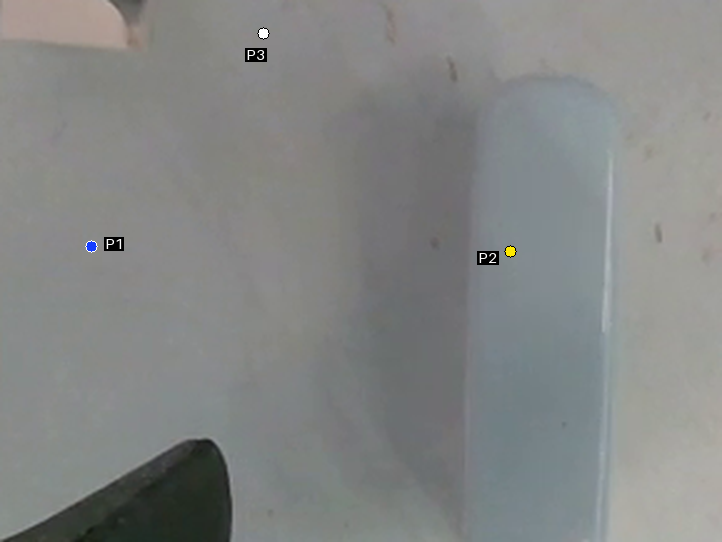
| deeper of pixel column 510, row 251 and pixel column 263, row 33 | pixel column 263, row 33 |
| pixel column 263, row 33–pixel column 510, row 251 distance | 0.10 metres |
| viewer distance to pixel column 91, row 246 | 0.26 metres |
